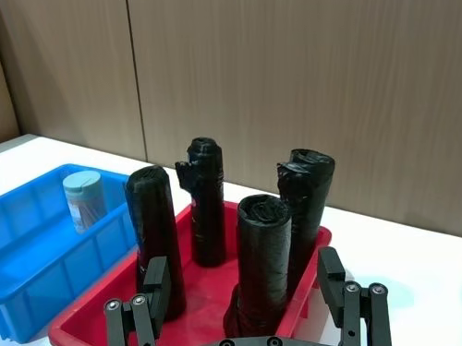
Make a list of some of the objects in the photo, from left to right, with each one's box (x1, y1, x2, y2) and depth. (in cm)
small jar: [63, 171, 106, 233]; 48.4 cm
black wrapped cylinder: [126, 166, 186, 320]; 32.1 cm
black wrapped cylinder: [176, 137, 226, 267]; 40.3 cm
black wrapped cylinder: [224, 195, 291, 337]; 29.5 cm
black wrapped cylinder: [277, 149, 335, 297]; 35.6 cm

